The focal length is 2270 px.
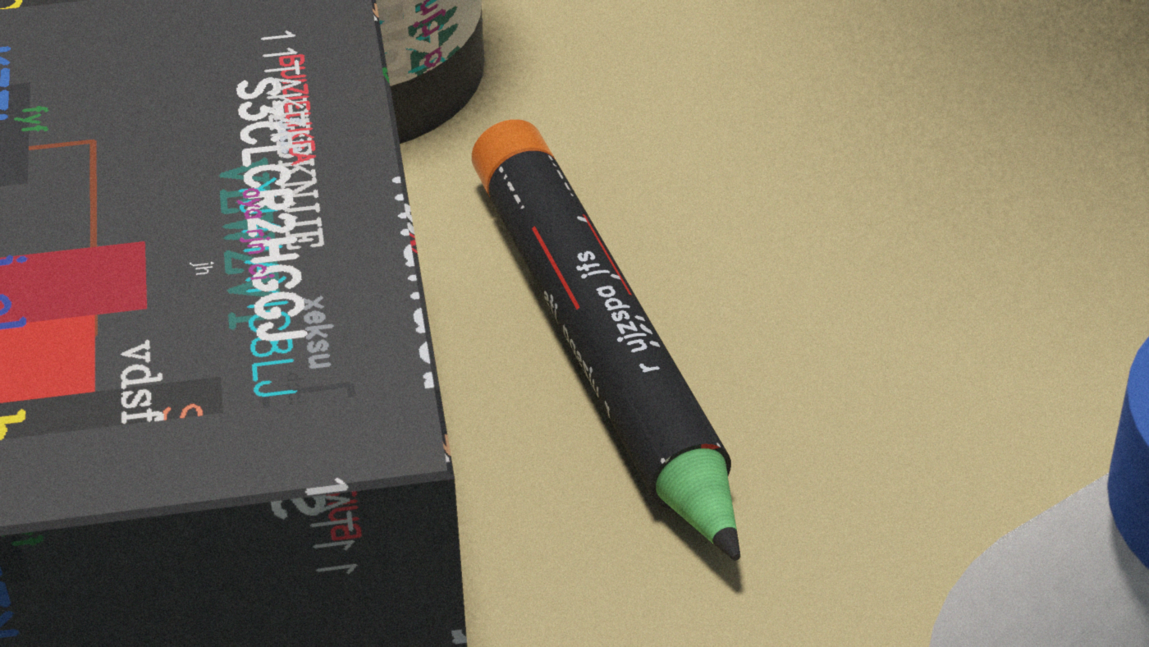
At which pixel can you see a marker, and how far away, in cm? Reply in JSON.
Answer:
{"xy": [609, 331], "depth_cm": 39.6}

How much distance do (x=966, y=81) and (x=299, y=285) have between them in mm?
206

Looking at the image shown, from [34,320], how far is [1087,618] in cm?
15.4

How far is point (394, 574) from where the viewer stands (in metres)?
0.29

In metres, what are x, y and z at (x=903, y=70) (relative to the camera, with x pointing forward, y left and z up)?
(0.475, -0.069, 0.053)

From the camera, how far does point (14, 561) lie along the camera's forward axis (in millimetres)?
281

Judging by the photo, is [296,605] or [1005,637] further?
[296,605]

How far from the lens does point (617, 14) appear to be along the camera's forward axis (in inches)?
19.34

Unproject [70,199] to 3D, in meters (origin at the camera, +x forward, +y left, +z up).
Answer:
(0.324, 0.072, 0.018)

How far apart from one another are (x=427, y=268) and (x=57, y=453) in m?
0.15

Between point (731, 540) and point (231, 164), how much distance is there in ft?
0.34

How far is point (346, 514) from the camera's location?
28.5 cm

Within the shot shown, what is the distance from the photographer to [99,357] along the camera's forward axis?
300 mm

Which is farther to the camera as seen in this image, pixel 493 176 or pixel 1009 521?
pixel 493 176

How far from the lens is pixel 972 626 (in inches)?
9.12

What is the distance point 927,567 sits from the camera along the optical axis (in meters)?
0.37

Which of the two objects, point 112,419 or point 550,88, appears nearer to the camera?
point 112,419

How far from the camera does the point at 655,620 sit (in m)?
0.37
